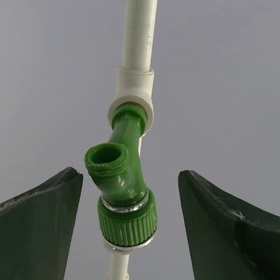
Ignoring sideways offset, the white tee fitting at pixel (132, 93) is ahead of the fingertips along the gripper's pointing direction by 78 millimetres.
